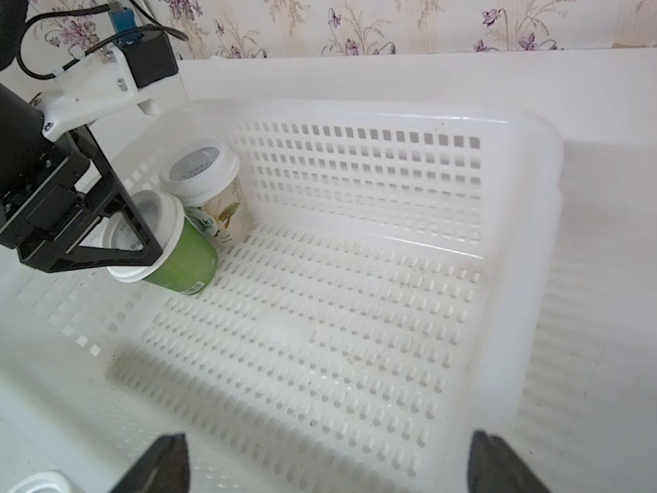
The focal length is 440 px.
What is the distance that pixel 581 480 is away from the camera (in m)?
0.24

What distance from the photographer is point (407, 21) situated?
56.4 centimetres

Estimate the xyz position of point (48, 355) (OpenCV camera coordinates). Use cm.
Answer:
(-20.9, 7.4, 33.0)

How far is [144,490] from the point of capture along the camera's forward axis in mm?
80

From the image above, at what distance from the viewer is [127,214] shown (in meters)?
0.30

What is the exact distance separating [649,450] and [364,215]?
0.23 m

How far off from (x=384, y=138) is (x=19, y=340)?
29.8 centimetres

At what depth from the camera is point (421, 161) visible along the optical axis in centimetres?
32.0

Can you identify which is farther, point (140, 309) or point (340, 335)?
point (140, 309)

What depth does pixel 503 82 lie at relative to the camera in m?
0.47

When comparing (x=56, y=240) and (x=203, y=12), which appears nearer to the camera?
(x=56, y=240)

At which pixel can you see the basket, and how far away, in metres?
[367,172], 0.350 metres

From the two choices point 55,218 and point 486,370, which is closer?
point 486,370

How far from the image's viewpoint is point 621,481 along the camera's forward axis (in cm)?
23.7

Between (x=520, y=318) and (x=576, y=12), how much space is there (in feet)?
1.41

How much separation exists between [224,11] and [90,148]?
0.52m

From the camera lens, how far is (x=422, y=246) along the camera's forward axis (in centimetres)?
36.0

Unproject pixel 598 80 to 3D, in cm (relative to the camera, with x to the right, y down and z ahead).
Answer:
(26.6, -15.4, 42.7)
